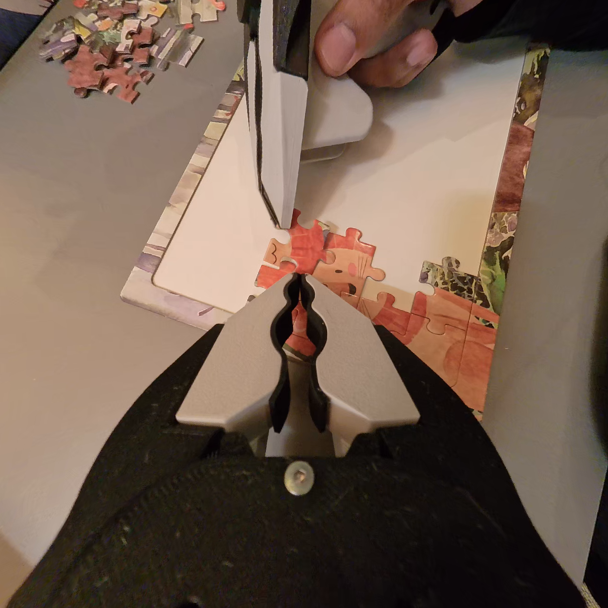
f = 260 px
does the spot at pixel <196, 312> exceed 0.08 m in distance from the camera
Write 1 for yes and 0 for no.
1
does the spot at pixel <27, 414> exceed 0.067 m in distance from the camera
Write 1 for yes and 0 for no.
1
does the spot at pixel <421, 349> exceed 0.2 m in distance from the camera
Write 1 for yes and 0 for no.
0
does the spot at pixel <105, 371> exceed 0.27 m in distance from the camera
Write 1 for yes and 0 for no.
0
does the spot at pixel <104, 330> exceed 0.1 m in distance from the camera
Write 1 for yes and 0 for no.
1
does the spot at pixel <546, 419> exceed 0.2 m in distance from the camera
Write 1 for yes and 0 for no.
0
Between the spot at pixel <105, 371> and the spot at pixel <379, 355>, how far is it? Roughly is fine.
The distance separating the spot at pixel <379, 355> and the spot at pixel <105, 371> is roughly 0.15 m.
